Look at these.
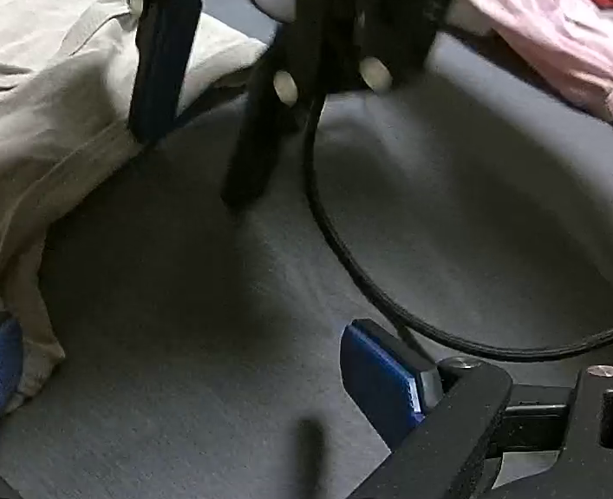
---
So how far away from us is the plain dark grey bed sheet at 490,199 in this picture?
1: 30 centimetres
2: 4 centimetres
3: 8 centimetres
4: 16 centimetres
1
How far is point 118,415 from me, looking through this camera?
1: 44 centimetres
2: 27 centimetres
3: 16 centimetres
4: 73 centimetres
3
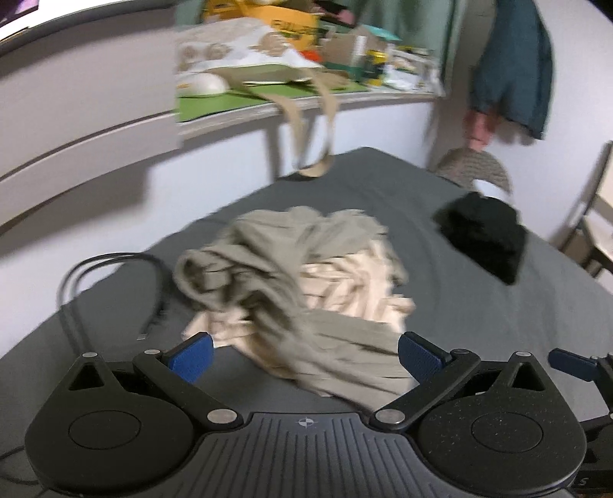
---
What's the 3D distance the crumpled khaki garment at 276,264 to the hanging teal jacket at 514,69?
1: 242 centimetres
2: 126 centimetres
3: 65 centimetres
2
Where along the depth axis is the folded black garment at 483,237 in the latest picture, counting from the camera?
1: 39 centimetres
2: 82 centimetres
1
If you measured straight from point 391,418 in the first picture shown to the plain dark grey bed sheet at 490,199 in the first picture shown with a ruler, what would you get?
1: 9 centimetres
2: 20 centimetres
2
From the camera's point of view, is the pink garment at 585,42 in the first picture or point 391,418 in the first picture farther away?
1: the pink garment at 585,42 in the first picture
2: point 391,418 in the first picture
1
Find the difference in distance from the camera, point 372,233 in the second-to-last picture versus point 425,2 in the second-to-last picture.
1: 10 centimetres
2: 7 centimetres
1
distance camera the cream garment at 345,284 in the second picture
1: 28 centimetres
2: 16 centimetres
1
